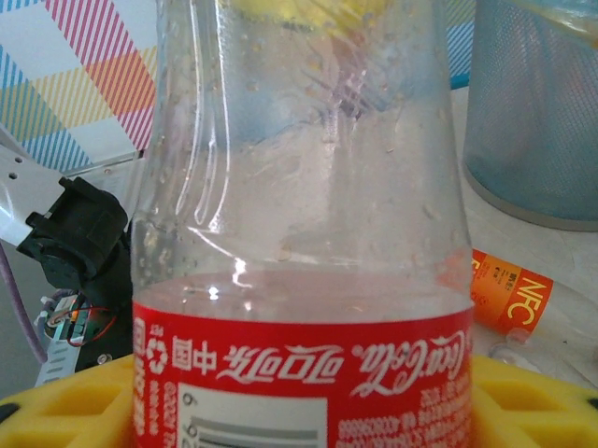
[request] What's the lateral misalignment of the red label at (220, 383) relative to the jaws (centimeters)? No need to be exact.
[reply] 1 centimeter to the left
[request] Along the approach direction, how far must the gripper still advance to reach the orange-label bottle at (509, 294) (centimeters)? No need to be exact.
[reply] approx. 16 centimeters
[request] Find the left/right offset of the orange-label bottle at (509, 294) relative to the tips of the gripper. In centimeters, please. No need to be exact.
[reply] 17 centimeters to the right
[request] Depth estimate for the red label at (220, 383), please. In centimeters, please. No need to be exact.
[reply] approx. 5 centimeters
